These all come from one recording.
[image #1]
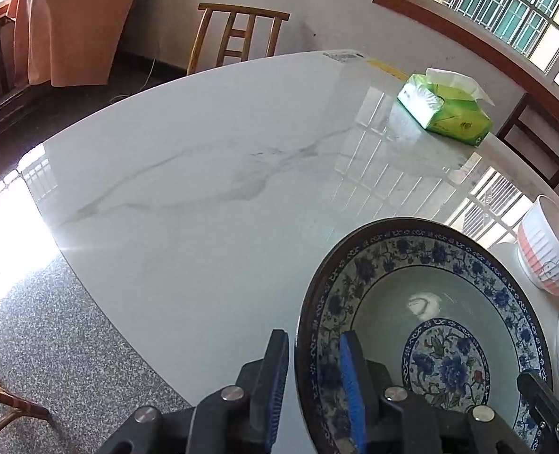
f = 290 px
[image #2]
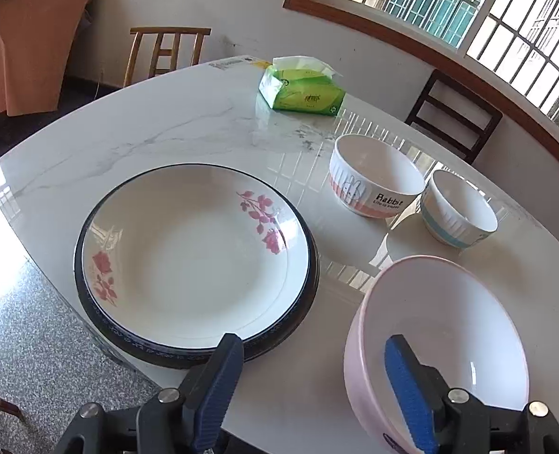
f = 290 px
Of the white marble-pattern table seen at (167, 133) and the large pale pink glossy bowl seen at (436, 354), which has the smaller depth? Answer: the large pale pink glossy bowl
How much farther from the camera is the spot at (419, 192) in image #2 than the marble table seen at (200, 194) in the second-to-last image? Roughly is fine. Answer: 0.09 m
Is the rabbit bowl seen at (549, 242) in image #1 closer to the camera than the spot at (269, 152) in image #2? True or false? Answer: true
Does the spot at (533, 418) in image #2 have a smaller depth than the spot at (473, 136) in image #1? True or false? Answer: true
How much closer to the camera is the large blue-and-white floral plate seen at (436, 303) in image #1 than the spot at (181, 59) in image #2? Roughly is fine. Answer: 1.12 m
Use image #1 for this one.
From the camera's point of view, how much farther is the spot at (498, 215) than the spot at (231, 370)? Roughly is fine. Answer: 0.15 m
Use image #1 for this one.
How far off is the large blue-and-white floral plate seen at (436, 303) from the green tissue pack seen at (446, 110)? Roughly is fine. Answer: 0.31 m
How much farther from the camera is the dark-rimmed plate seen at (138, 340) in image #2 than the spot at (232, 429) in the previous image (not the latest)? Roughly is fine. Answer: 0.08 m
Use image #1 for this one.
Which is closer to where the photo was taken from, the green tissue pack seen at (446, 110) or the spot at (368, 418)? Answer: the spot at (368, 418)
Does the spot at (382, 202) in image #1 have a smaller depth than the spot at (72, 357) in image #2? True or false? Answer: true
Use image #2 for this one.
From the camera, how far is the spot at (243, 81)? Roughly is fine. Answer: 0.55 m
